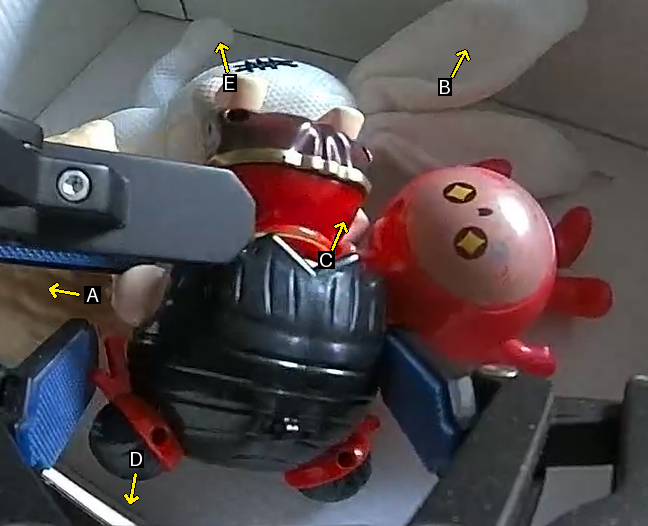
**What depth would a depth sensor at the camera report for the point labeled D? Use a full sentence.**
The point labeled D lies at roughly 18.3 cm from the camera.

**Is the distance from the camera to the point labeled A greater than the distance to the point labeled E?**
No

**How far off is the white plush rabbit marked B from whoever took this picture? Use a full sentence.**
The white plush rabbit marked B sits 19.3 cm from the camera.

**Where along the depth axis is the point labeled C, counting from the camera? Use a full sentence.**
The z-distance from the camera to the point labeled C is 16.4 cm.

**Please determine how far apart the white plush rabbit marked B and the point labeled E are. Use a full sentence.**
The distance separating the white plush rabbit marked B and the point labeled E is roughly 8.5 cm.

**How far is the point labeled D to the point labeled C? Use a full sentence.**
The distance from the point labeled D to the point labeled C is 9.7 cm.

